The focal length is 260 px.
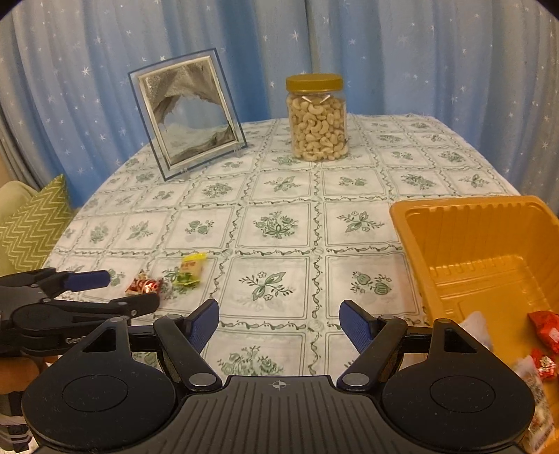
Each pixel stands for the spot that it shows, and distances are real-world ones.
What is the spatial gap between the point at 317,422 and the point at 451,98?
0.88 m

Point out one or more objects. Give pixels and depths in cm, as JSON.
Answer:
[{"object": "orange tray", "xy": [467, 223], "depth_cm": 19.8}]

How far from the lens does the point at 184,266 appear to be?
0.865 feet

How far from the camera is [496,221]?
0.635 ft

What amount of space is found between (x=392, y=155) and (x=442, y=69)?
462 millimetres

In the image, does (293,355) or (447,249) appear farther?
(447,249)

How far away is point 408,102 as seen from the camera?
56.4 centimetres

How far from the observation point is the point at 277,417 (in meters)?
0.04

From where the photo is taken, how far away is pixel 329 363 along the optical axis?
17.9cm

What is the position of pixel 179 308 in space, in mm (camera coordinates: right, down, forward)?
(-97, 65, 236)

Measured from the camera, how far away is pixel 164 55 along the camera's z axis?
1.773 feet

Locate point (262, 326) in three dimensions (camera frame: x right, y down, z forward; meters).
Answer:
(-0.013, 0.071, 0.213)

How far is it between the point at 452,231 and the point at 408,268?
5.6 centimetres

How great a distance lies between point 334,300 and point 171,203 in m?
0.29

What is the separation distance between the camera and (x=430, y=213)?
0.650 feet

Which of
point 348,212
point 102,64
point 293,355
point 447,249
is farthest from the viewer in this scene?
point 102,64

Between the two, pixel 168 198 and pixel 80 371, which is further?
pixel 168 198

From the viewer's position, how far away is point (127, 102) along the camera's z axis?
2.112 feet
